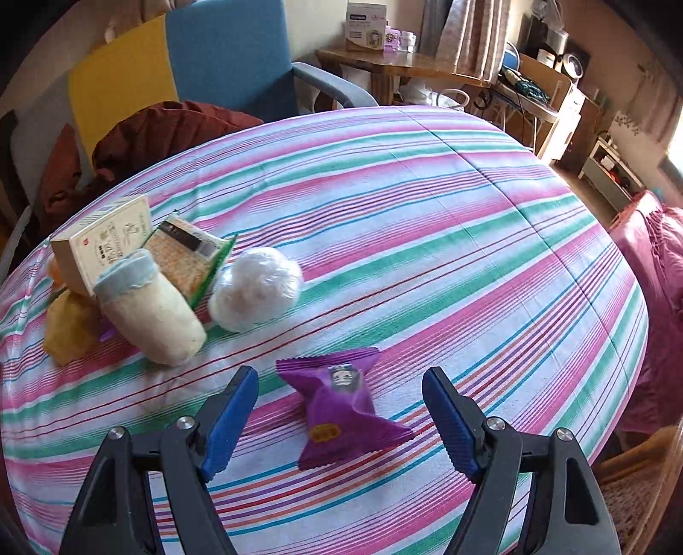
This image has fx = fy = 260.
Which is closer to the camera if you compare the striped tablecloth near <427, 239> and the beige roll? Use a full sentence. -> In the comparison between the striped tablecloth and the beige roll, the closer to the camera is the beige roll.
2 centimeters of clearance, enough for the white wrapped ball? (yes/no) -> No
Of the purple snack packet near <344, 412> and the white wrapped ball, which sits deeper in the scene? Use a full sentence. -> Looking at the purple snack packet near <344, 412> and the white wrapped ball, the one further back is the white wrapped ball.
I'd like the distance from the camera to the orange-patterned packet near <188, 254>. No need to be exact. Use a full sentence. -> Relative to the camera, the orange-patterned packet near <188, 254> sits at a depth of 17 centimeters.
